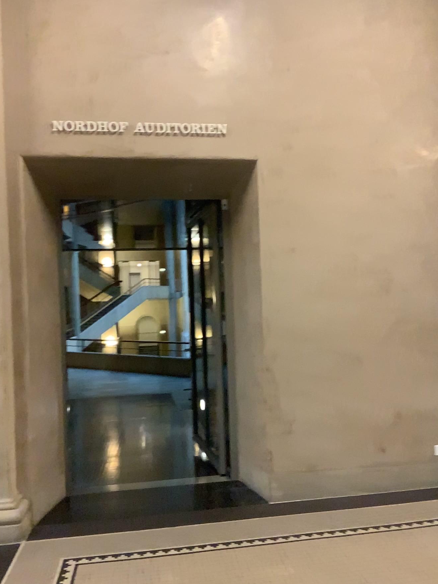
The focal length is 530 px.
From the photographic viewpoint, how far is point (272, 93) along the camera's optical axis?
422cm

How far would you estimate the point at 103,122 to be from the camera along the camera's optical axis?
403cm

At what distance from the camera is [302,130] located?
424 centimetres

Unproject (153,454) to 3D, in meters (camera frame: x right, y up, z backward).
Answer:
(-0.59, -1.47, -4.82)

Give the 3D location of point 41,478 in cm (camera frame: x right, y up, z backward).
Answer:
(-134, -142, -402)

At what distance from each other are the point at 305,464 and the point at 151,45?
3.47 metres

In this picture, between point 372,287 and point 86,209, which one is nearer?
point 372,287

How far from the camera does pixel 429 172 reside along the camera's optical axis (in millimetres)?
4393

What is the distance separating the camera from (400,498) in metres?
4.05

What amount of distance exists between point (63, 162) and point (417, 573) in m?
3.56

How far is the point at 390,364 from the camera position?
4.31 metres

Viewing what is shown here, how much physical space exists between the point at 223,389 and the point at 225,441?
47cm

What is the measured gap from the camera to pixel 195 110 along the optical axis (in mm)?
4132

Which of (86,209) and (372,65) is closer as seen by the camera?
(372,65)

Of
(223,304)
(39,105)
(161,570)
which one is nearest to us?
(161,570)

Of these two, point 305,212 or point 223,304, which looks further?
point 223,304

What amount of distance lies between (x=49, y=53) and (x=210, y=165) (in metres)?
1.45

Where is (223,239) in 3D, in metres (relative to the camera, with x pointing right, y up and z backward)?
(0.04, 0.46, -4.69)

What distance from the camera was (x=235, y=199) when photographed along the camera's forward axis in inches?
177

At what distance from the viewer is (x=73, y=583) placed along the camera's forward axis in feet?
9.85

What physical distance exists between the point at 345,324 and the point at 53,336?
2394mm

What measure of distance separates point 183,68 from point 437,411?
11.3ft

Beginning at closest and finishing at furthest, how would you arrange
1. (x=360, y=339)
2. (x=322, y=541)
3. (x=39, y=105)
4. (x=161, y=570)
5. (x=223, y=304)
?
(x=161, y=570), (x=322, y=541), (x=39, y=105), (x=360, y=339), (x=223, y=304)
